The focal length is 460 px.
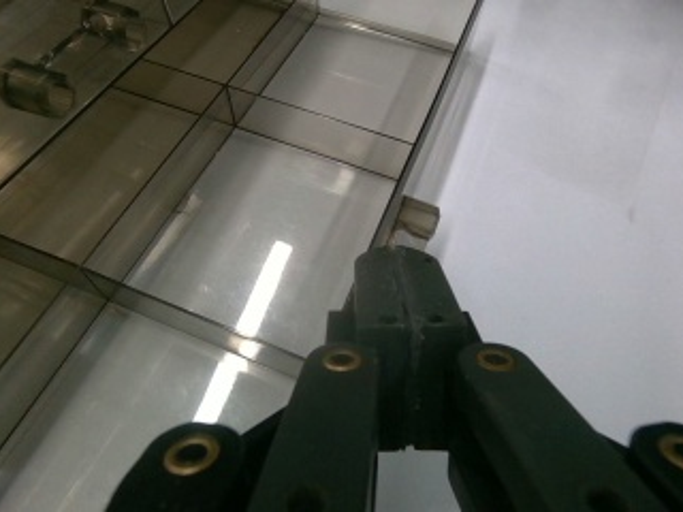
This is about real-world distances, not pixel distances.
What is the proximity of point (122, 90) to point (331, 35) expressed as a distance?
8.6 centimetres

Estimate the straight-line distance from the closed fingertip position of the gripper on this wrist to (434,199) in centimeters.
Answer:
5.0

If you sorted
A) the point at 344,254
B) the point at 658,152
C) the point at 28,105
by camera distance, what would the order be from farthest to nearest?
the point at 658,152
the point at 344,254
the point at 28,105

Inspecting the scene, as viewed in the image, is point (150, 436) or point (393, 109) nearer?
point (150, 436)

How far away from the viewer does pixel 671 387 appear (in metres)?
0.122

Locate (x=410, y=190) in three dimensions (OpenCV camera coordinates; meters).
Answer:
(0.023, -0.021, 0.153)

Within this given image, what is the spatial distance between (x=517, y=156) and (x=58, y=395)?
15.7cm

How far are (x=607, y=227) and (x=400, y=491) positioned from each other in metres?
0.106

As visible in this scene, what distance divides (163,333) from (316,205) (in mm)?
60

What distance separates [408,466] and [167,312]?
2.91 inches

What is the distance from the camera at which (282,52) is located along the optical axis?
0.616 ft

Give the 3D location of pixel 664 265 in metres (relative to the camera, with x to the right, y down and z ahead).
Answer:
(0.100, 0.003, 0.141)

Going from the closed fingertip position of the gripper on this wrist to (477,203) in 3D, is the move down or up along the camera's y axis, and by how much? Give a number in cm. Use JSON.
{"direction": "up", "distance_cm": 2.5}

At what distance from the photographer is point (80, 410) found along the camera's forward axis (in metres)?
0.116

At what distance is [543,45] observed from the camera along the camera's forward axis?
19.4cm

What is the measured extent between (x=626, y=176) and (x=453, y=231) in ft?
0.224

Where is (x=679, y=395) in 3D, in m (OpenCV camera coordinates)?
(0.090, 0.037, 0.121)

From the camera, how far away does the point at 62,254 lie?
0.137 metres

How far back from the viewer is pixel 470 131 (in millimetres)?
168

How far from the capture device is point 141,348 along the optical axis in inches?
4.88

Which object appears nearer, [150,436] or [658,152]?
[150,436]

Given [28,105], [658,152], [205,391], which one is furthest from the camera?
[658,152]

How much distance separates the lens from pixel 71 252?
13.8 centimetres

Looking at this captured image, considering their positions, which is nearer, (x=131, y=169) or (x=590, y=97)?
(x=131, y=169)

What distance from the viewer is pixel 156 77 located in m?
0.176

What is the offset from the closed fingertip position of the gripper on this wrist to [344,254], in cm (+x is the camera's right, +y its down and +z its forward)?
(-1.0, -0.8, 2.6)

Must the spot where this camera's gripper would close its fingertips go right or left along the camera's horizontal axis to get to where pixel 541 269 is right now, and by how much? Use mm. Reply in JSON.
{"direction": "right", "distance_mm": 49}
